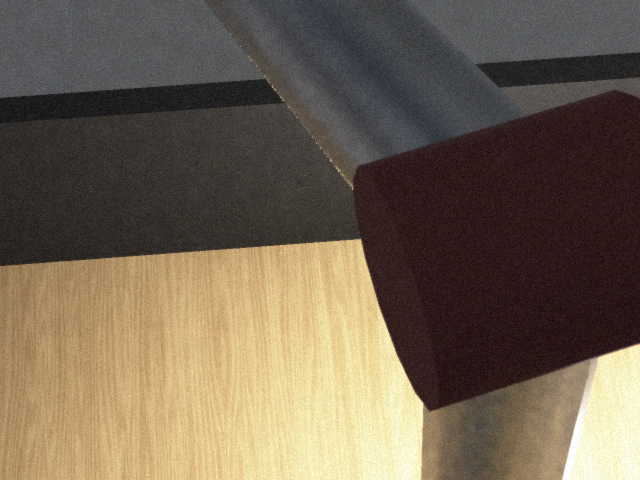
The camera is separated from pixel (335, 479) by 111.9 cm.
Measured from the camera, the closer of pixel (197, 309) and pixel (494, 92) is pixel (494, 92).
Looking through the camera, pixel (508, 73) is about 99.2 cm away.
